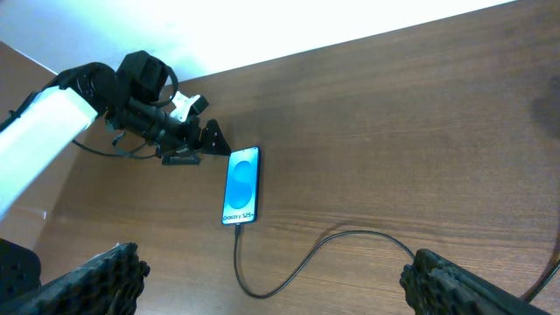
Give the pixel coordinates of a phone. (241, 186)
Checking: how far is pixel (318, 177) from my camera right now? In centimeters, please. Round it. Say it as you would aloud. Fifty-one centimetres
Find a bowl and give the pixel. Bowl not visible
